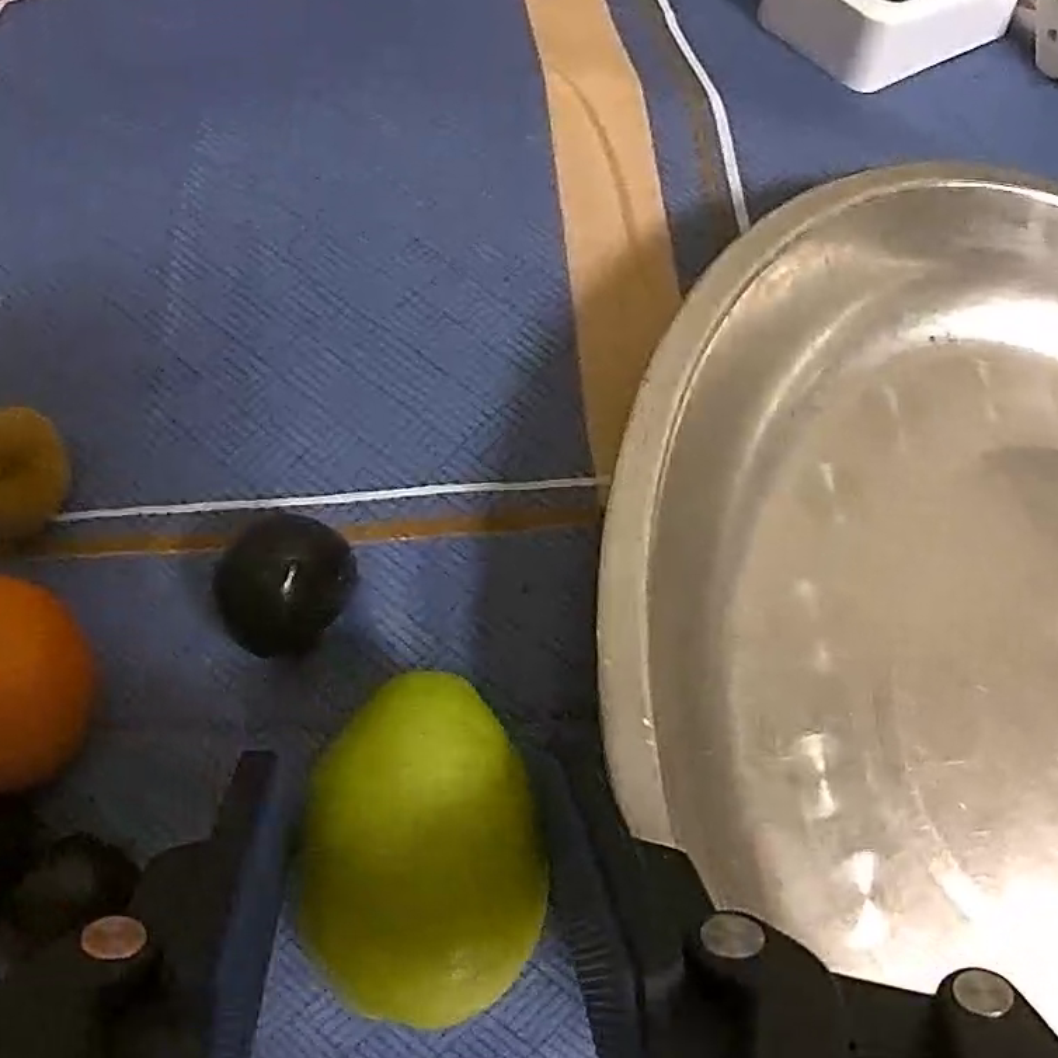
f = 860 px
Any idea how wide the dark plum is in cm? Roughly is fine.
2
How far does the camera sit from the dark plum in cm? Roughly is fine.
14
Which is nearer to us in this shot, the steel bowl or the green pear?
green pear
